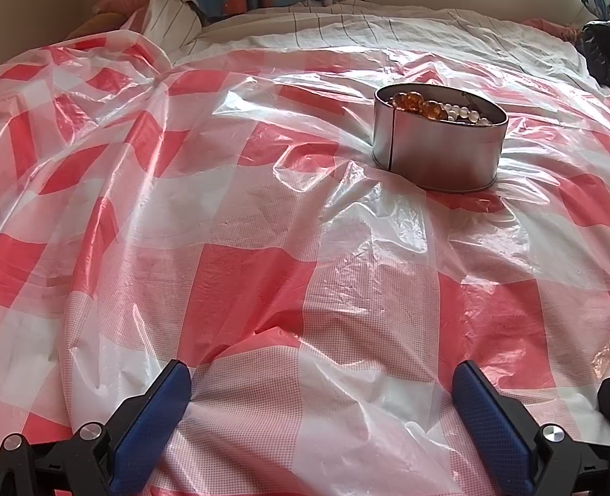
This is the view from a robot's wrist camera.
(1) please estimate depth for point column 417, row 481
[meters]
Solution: 0.068
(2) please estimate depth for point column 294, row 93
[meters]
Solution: 0.253
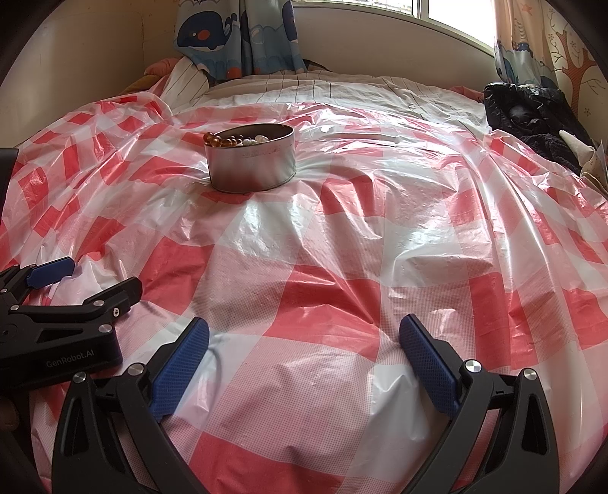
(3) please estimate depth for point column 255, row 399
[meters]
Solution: 0.078
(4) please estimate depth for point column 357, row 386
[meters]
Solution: 0.082
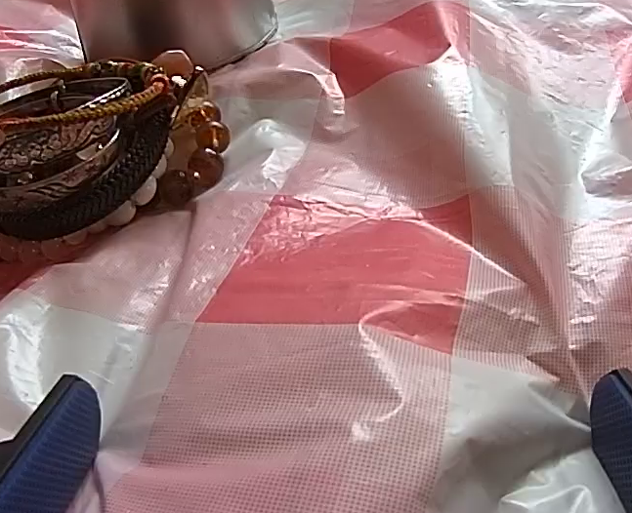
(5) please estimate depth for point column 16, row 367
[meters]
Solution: 0.126
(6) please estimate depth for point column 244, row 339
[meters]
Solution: 0.126
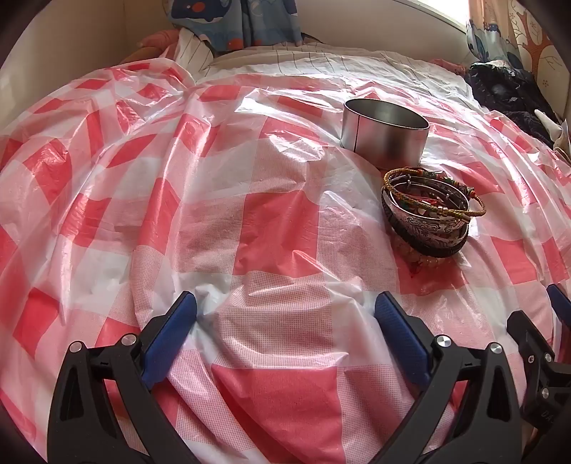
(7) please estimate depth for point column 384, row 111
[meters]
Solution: 0.226
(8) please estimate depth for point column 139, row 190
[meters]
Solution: 0.163
